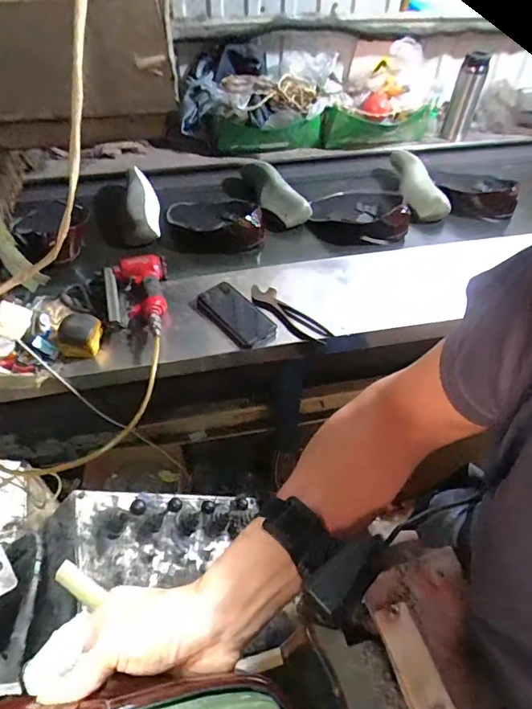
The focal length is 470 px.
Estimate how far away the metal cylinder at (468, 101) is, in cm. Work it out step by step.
Opposite edges: (480, 51), (450, 142)
Actual span ≈ 27.1 cm
Apparent span = √((480 - 450)² + (142 - 51)²) = 96 px
Distance from the camera = focal length × actual span / apparent span = 470 × 27.1 / 96 = 132.7 cm
